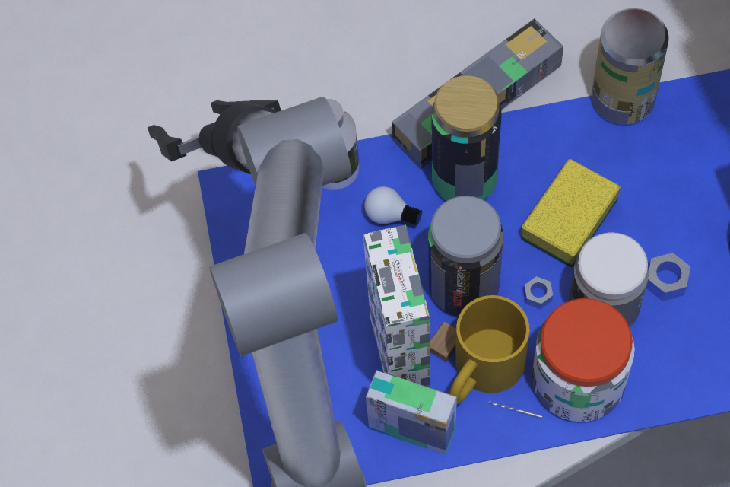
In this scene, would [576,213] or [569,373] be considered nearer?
[569,373]

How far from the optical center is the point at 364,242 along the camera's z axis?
1.498 m

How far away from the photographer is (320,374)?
4.294 feet

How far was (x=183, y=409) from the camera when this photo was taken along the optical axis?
162.9cm

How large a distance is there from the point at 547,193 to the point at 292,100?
0.292 metres

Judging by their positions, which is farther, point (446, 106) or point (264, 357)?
point (446, 106)

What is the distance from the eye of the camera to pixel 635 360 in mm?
1631

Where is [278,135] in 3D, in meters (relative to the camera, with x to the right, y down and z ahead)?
(-0.068, -0.085, 1.334)

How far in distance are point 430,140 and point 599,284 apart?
0.825ft

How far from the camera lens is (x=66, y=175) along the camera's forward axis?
1749mm

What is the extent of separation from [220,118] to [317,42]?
0.387m

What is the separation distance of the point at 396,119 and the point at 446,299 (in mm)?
205

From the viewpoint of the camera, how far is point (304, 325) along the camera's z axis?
1199 mm

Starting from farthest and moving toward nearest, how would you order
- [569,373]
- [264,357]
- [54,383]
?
[54,383] → [569,373] → [264,357]

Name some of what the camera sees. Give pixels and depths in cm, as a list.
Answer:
- bulb (389, 207): 167.7 cm
- jar (465, 138): 159.0 cm

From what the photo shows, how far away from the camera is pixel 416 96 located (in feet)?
5.822

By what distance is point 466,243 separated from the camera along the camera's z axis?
5.065 ft

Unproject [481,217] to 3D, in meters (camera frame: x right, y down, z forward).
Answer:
(0.107, -0.024, 1.555)
